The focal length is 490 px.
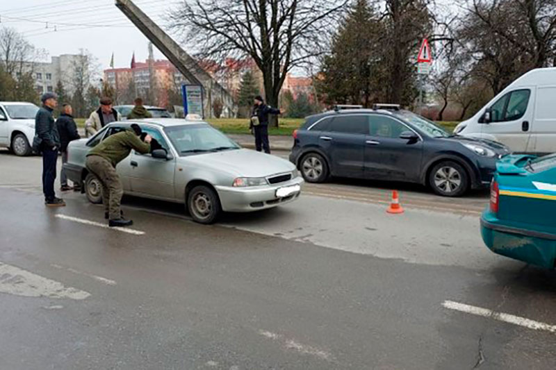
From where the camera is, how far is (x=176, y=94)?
237ft

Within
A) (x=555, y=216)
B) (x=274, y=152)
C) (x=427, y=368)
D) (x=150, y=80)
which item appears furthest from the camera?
(x=150, y=80)

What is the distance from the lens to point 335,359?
3381mm

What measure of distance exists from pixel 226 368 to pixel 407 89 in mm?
36106

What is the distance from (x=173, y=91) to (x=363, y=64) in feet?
179

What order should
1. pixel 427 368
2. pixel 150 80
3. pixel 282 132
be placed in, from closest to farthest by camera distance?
pixel 427 368 → pixel 282 132 → pixel 150 80

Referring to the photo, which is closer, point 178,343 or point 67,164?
point 178,343

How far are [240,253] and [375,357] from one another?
105 inches

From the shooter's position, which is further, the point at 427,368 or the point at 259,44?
the point at 259,44

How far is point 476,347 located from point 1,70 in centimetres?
6472

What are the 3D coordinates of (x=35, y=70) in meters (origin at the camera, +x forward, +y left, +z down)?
(74.25, 36.95, -17.44)

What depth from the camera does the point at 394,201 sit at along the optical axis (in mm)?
7801

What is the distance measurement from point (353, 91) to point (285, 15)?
14.5 m

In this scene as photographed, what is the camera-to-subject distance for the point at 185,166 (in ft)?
23.5

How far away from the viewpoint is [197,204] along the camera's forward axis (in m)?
7.17

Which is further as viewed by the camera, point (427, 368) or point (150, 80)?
point (150, 80)

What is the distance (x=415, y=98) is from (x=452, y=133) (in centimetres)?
2654

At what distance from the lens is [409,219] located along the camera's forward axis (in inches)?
289

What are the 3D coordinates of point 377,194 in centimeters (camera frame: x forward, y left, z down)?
(938, -192, 19)

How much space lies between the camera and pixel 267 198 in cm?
689

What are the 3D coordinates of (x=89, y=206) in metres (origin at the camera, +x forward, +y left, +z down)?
(8.42, 3.26, 0.37)

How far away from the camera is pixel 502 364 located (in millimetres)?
3285

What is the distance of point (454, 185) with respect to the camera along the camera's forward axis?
29.6ft
